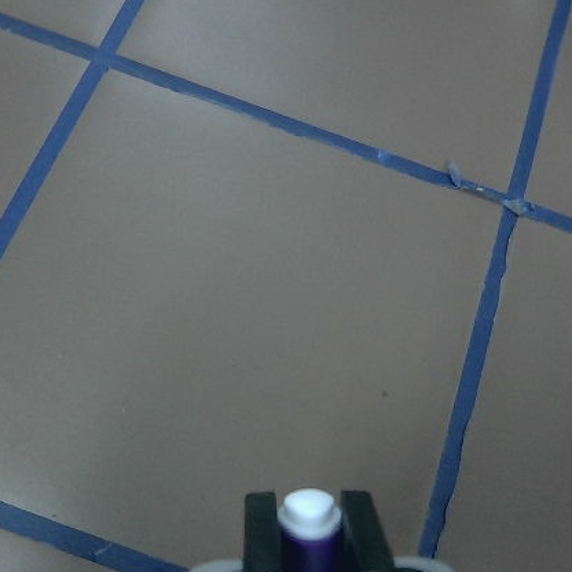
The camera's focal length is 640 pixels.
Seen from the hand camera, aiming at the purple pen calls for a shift up.
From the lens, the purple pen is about 0.14m away.
